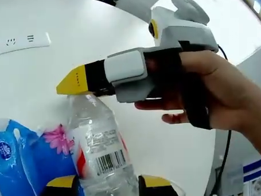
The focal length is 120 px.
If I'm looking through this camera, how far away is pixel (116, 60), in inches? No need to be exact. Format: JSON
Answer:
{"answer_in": 4}
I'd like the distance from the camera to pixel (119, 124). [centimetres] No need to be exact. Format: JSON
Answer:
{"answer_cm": 18}
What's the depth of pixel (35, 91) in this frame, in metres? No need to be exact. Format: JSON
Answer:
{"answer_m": 0.13}
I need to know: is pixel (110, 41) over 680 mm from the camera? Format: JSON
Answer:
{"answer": false}
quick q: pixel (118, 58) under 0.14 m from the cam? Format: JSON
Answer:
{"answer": true}
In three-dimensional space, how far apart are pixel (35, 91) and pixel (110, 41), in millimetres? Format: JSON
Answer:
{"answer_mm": 230}
